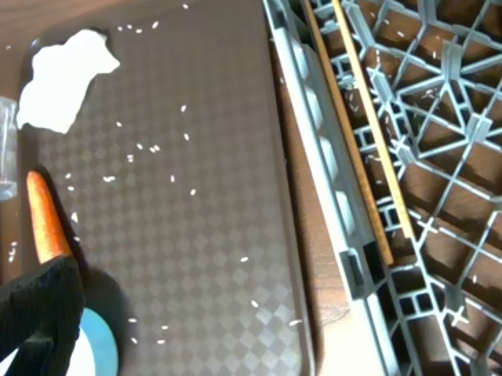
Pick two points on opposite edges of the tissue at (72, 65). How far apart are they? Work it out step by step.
Actual size ≈ 12.7 cm
Edge pixels: (28, 122), (97, 33)
Size in the image = sqrt((97 - 28)^2 + (122 - 33)^2) = 113 px
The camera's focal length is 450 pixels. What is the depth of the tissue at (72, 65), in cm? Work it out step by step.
Distance from the camera = focal length * actual size / size in the image = 450 * 12.7 / 113 = 50.6 cm
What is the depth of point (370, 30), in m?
0.37
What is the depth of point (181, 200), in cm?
42.8
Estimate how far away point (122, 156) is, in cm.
45.6
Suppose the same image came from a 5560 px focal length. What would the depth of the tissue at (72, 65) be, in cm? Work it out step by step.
Distance from the camera = focal length * actual size / size in the image = 5560 * 12.7 / 113 = 624.9 cm
